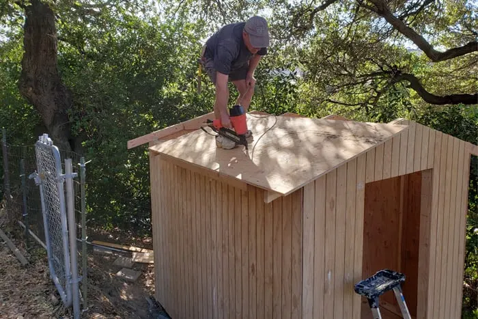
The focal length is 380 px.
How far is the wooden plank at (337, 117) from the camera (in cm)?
452.3
